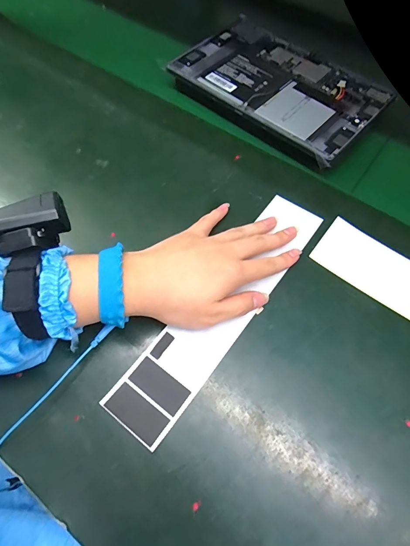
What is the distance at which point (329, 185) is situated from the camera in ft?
1.194

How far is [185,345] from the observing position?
295 mm

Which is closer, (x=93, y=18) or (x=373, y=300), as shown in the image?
(x=373, y=300)

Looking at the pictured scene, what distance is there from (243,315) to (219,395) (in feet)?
0.232

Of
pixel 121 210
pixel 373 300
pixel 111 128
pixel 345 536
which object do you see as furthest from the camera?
pixel 111 128

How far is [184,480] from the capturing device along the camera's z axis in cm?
25.0

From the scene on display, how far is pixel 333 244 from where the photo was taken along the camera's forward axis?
0.333 m

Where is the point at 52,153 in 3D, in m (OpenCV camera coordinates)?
(-0.186, -0.146, 0.407)

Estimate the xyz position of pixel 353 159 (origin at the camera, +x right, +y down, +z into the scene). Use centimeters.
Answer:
(17.8, -13.7, 40.1)

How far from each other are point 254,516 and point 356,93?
0.468 metres

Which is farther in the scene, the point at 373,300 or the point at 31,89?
the point at 31,89

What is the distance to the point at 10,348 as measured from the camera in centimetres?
24.8

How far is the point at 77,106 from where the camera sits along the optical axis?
432 millimetres

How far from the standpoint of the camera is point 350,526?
0.237 metres

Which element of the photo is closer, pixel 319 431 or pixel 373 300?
pixel 319 431

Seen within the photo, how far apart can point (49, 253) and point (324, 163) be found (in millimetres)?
289

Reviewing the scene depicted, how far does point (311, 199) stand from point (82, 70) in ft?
1.211

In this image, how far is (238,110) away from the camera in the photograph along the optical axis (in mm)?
405

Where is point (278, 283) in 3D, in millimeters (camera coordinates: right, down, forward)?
(70, 10, 320)

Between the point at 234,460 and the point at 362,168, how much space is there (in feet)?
1.126

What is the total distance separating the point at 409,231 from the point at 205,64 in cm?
33.4

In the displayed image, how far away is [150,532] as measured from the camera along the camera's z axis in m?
0.236

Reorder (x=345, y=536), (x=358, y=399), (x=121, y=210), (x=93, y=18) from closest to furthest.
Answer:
1. (x=345, y=536)
2. (x=358, y=399)
3. (x=121, y=210)
4. (x=93, y=18)
